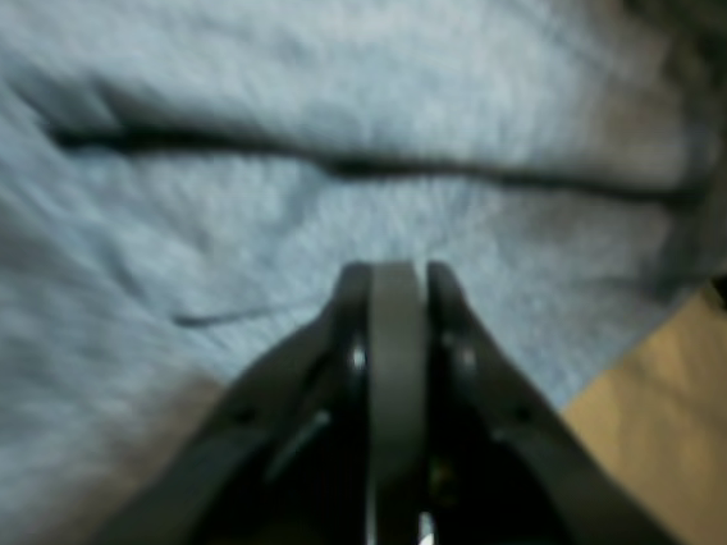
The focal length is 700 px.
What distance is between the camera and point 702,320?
1.15 metres

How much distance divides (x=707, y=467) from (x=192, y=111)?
120.3cm

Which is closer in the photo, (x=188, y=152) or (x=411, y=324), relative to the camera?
(x=411, y=324)

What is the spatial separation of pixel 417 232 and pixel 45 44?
0.09 m

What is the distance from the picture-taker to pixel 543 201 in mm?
194

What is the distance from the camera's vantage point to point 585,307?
19.1cm

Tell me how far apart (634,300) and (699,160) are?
0.157 ft

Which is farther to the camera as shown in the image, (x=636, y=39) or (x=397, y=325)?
(x=636, y=39)

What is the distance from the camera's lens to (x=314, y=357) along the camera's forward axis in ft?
0.31

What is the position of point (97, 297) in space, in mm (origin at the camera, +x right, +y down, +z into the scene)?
(-54, 5, 143)

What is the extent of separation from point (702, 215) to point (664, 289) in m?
0.03

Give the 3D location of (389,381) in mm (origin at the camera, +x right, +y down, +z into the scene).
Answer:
(4, 15, 96)

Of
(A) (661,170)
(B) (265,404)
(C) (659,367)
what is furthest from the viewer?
(C) (659,367)

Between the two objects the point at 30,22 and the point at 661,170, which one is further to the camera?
the point at 661,170

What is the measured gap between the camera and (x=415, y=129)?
0.558 feet

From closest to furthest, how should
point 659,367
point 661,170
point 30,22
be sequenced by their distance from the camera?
point 30,22
point 661,170
point 659,367

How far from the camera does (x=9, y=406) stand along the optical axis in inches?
5.30

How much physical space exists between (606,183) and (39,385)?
0.500 feet

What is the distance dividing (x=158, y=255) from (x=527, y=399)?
0.317 ft

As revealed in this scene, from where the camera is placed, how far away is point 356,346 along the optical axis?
3.88 inches

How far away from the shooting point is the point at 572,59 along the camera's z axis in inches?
7.66

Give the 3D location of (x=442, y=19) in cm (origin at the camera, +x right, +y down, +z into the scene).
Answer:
(1.9, -6.1, 17.6)

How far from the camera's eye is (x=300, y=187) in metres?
0.17
